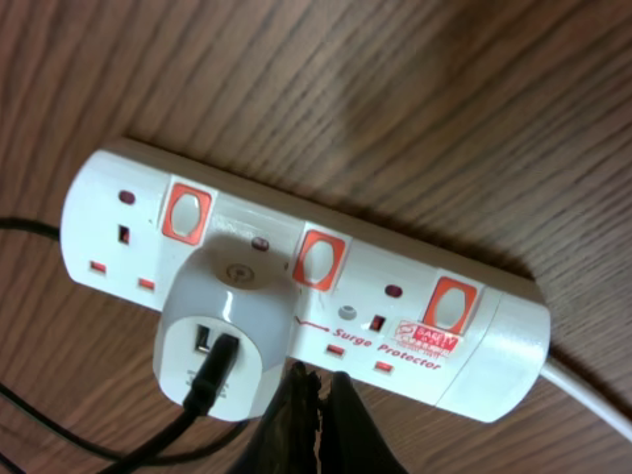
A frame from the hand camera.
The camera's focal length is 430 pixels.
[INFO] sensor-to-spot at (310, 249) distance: 0.164 m
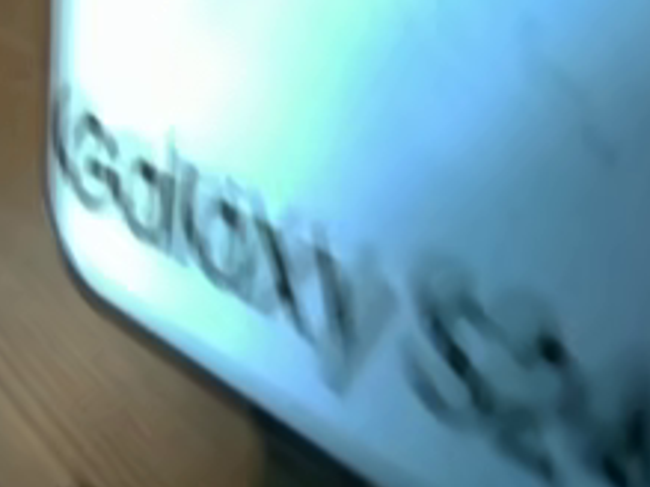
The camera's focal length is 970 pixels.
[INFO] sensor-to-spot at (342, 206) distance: 0.063 m
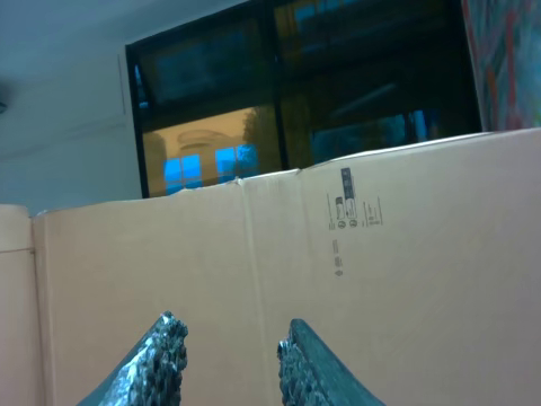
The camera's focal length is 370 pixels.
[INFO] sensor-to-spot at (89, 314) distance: 1.010 m
